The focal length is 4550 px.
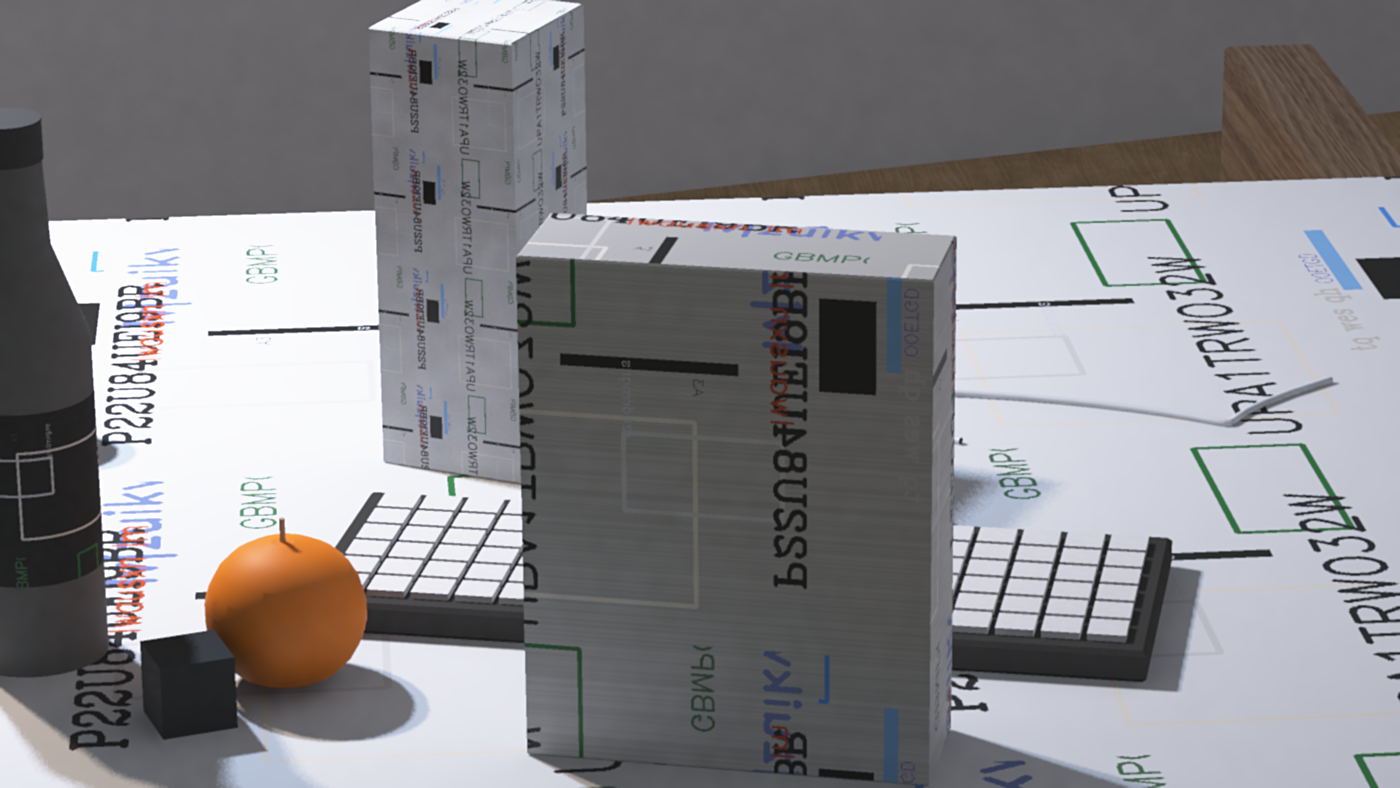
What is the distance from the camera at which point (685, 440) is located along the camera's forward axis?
1740mm

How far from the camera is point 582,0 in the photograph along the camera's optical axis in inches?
212.79

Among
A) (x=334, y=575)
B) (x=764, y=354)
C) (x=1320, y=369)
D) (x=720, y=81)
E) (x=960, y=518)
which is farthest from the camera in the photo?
(x=720, y=81)

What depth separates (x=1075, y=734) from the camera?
1.814m

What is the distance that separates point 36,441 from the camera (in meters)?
1.841

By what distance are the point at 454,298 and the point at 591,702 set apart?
0.328m

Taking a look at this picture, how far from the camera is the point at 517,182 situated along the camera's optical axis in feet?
6.665

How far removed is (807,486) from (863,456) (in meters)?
0.026

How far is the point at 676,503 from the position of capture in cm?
174.9

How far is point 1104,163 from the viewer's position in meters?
5.619

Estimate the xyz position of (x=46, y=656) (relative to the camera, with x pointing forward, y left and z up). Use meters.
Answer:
(1.873, 0.269, -0.108)

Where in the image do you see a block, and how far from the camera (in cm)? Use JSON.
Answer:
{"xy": [188, 684], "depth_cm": 181.2}

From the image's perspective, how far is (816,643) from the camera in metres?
1.757

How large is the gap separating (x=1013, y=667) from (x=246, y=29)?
11.531 feet

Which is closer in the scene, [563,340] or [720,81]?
[563,340]

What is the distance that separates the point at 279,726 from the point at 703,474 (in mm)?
216

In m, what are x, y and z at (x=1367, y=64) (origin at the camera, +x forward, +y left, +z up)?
(5.785, -0.849, 0.419)

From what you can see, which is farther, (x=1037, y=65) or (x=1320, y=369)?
(x=1037, y=65)
